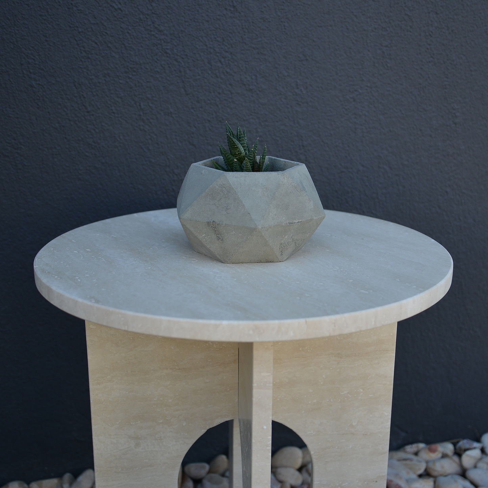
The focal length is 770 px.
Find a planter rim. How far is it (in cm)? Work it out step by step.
Location: (268, 172)
Edges: (192, 165), (305, 166)
Apparent size = sqrt((305 - 192)^2 + (166 - 165)^2) = 113 px
True size ≈ 12.8 cm
Distance = focal length * true size / apparent size = 770 * 12.8 / 113 = 87.2 cm
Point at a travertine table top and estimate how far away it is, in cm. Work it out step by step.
Location: (248, 293)
Edges: (37, 278), (450, 281)
Apparent size = sqrt((450 - 37)^2 + (281 - 278)^2) = 413 px
True size ≈ 41.4 cm
Distance = focal length * true size / apparent size = 770 * 41.4 / 413 = 77.2 cm
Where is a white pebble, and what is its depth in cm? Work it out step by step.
Location: (443, 467)
Edges: (426, 468), (460, 467)
Apparent size = sqrt((460 - 426)^2 + (468 - 467)^2) = 34 px
True size ≈ 5.5 cm
Distance = focal length * true size / apparent size = 770 * 5.5 / 34 = 124.6 cm
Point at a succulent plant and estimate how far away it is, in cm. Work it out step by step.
Location: (240, 153)
Edges: (219, 143), (266, 171)
Apparent size = sqrt((266 - 219)^2 + (171 - 143)^2) = 55 px
True size ≈ 6.1 cm
Distance = focal length * true size / apparent size = 770 * 6.1 / 55 = 85.4 cm
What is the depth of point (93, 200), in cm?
111.6
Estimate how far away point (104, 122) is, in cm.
108.9
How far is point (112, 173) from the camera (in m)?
1.112
